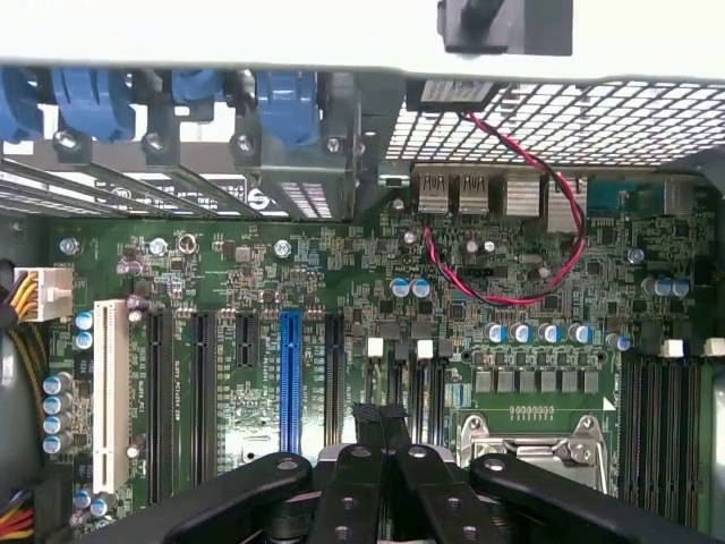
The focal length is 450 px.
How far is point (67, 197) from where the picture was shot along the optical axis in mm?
156

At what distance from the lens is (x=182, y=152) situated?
108 mm

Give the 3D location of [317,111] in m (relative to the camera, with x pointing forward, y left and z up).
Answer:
(0.095, 0.009, 0.035)

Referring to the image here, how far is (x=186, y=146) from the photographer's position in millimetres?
107

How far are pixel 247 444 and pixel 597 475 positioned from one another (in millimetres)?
170

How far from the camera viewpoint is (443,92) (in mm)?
77

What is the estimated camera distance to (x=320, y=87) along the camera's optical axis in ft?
0.316

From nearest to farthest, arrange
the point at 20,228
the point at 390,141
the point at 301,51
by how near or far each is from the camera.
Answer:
the point at 301,51 < the point at 390,141 < the point at 20,228

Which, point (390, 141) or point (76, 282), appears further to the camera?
point (76, 282)

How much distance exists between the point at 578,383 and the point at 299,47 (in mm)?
208

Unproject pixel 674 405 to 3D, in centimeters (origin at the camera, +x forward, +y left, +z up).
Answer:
(21.6, -15.4, -6.3)

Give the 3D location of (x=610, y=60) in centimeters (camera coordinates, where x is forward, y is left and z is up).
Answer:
(6.5, -3.7, 3.2)

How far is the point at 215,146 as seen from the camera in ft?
0.356

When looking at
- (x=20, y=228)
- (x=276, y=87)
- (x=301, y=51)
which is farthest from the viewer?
(x=20, y=228)

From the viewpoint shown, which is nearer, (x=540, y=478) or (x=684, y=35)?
(x=684, y=35)

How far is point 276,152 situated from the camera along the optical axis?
4.04 inches

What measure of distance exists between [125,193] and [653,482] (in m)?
0.268

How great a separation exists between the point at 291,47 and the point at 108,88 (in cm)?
5.0

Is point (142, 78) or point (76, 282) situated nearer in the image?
point (142, 78)

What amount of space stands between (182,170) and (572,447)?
8.20 inches

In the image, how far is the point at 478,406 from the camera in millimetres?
216

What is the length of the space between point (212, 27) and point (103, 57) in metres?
0.016

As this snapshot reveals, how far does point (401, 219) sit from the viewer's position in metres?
0.214
